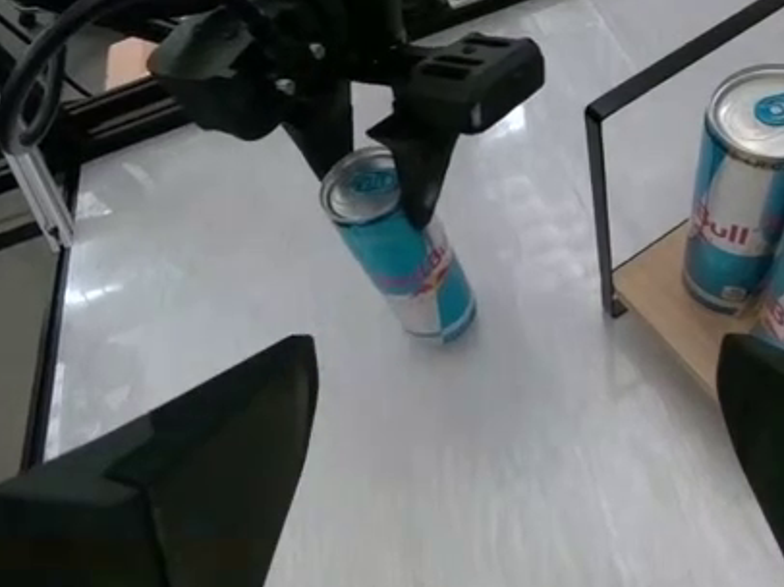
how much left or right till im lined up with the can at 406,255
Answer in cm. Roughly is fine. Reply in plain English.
The left-right offset of the can at 406,255 with respect to the end effector is 4 cm to the left.
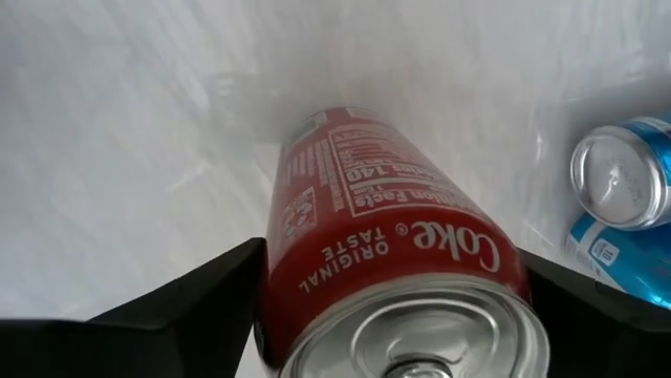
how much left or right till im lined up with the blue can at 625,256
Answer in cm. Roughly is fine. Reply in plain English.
The left-right offset of the blue can at 625,256 with respect to the end effector is 13 cm to the right.
